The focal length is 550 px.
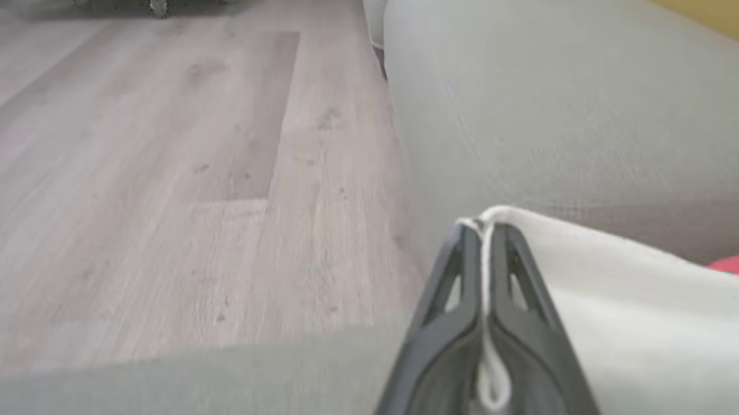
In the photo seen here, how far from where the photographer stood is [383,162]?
1.23 m

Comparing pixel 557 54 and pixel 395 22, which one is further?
pixel 395 22

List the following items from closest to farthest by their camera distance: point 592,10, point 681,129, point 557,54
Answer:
1. point 681,129
2. point 557,54
3. point 592,10

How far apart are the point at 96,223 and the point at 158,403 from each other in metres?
0.90

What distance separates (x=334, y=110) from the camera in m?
1.49

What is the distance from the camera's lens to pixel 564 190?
461 millimetres

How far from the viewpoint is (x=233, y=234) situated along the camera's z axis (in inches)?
40.57

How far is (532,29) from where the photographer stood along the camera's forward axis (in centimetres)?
79.7

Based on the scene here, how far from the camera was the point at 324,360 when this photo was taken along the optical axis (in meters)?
0.29

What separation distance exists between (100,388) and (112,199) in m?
0.94

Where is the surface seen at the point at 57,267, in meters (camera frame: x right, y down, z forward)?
(-0.493, 0.096, 0.983)

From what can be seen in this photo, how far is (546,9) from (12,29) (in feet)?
6.88

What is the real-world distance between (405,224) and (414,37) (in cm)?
33.5

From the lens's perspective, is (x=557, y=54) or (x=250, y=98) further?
(x=250, y=98)

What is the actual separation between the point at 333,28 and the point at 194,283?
147.6cm

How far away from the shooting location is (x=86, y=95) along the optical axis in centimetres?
163.4

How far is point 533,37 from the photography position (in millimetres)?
768

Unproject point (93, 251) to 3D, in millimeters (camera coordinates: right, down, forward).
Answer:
(-455, 72, 1018)

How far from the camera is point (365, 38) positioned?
6.708 ft

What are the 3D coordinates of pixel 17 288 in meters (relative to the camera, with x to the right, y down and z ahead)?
(-0.533, 0.123, 0.947)

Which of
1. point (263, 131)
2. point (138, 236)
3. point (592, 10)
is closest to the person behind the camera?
point (592, 10)

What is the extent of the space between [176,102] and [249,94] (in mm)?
183

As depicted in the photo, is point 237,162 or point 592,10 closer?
point 592,10
